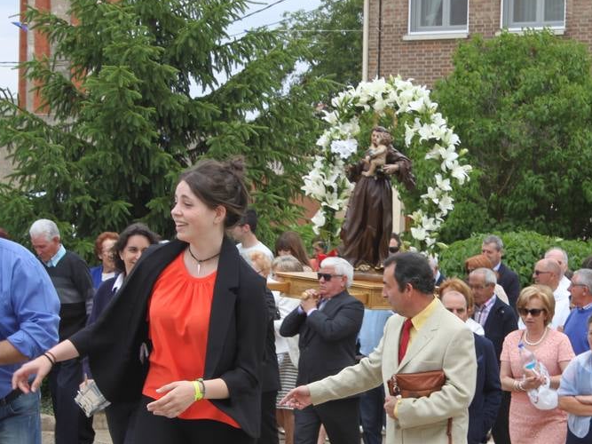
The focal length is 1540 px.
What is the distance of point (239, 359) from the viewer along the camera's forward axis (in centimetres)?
614

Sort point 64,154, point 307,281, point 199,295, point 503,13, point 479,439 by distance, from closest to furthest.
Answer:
point 199,295 < point 479,439 < point 307,281 < point 64,154 < point 503,13

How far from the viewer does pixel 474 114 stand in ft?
78.3

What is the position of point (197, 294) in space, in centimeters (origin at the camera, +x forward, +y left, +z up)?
(619, 39, -29)

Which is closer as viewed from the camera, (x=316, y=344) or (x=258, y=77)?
(x=316, y=344)

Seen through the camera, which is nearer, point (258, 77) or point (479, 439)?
point (479, 439)

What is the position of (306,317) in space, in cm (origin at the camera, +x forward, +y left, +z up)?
(1209, -8, -75)

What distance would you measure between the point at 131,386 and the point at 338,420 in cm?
578

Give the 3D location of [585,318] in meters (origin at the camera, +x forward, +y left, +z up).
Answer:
(12.81, -2.43, -0.81)

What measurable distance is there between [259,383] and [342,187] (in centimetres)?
914

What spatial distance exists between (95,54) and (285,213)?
3198mm

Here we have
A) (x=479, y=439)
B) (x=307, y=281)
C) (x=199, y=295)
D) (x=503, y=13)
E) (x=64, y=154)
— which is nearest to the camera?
(x=199, y=295)

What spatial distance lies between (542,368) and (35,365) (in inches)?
189

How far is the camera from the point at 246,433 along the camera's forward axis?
20.1 feet

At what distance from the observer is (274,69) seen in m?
19.9

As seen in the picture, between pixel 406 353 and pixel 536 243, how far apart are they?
11.1 metres

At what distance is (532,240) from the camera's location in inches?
741

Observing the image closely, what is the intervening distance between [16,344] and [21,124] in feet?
43.7

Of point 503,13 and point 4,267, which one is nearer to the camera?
point 4,267

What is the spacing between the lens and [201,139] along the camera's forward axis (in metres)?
19.6

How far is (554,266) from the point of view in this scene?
14143 millimetres

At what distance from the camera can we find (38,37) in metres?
41.1

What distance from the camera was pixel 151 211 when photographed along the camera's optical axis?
1895cm
